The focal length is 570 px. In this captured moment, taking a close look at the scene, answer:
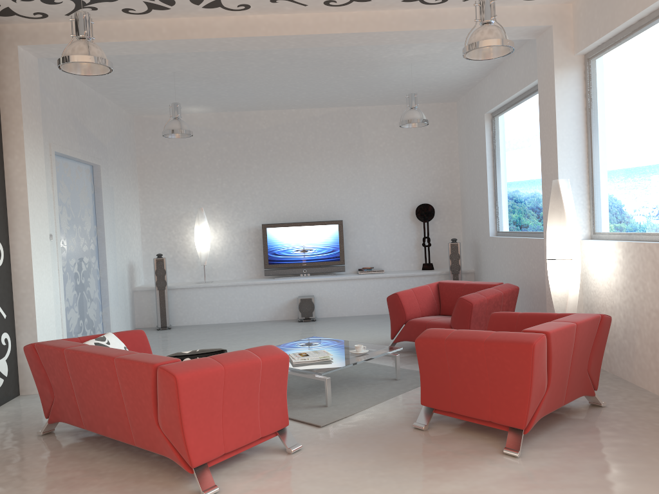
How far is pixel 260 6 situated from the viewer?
17.1ft

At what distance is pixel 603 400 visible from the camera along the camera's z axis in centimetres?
442

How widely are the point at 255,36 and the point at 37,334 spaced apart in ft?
11.5

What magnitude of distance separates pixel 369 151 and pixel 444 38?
13.4ft

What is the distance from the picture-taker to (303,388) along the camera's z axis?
5135 mm

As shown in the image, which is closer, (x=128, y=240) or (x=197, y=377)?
(x=197, y=377)

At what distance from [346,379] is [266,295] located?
13.2 feet

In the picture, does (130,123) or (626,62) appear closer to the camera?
(626,62)

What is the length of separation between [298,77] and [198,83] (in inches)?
54.2

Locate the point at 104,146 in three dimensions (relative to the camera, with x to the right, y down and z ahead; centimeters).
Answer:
(-320, -143, 813)

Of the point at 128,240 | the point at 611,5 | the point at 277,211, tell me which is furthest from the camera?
the point at 277,211

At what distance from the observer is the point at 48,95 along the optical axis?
21.0 ft

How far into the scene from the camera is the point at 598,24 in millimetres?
5073

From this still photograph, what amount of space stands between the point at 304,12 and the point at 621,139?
3.12m

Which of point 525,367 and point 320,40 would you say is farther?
point 320,40

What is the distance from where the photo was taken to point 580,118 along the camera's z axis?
5.58 meters

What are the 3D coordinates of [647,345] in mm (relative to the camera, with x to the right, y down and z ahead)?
(2556, 795, 4593)

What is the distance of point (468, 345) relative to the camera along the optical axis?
3.72 meters

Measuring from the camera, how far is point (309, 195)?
9783mm

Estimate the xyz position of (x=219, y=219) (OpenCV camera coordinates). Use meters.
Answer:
(-1.88, -0.47, 9.74)

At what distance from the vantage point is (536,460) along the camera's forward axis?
339 cm

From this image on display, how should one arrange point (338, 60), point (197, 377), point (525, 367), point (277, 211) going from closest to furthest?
1. point (197, 377)
2. point (525, 367)
3. point (338, 60)
4. point (277, 211)

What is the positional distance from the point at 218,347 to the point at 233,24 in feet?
12.8
